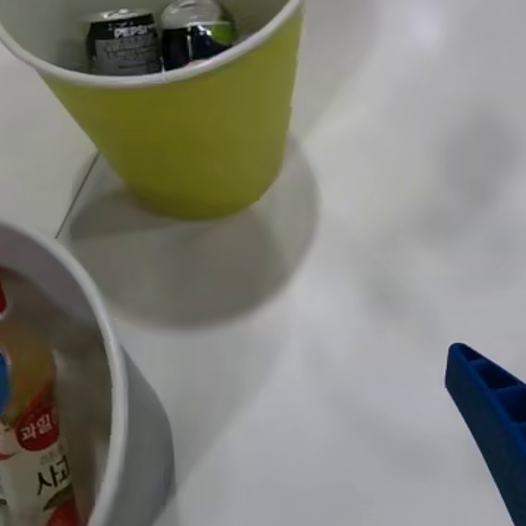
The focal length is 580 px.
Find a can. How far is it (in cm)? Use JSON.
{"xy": [122, 43], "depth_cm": 43.4}
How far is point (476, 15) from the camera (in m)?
0.584
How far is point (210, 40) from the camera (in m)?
0.420
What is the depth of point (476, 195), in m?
0.496
